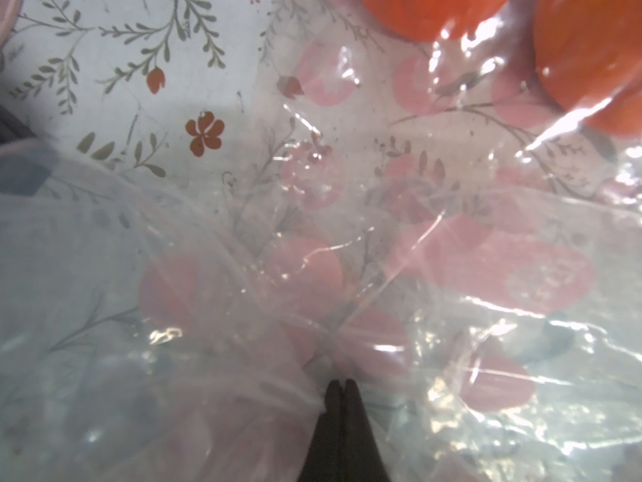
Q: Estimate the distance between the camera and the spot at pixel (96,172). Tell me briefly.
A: 11.8 cm or so.
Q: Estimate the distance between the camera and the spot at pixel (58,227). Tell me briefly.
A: 11.7 cm or so.
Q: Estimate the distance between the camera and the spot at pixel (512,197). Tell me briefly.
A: 9.8 cm or so.
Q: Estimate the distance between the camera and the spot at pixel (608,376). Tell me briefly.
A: 8.8 cm or so.
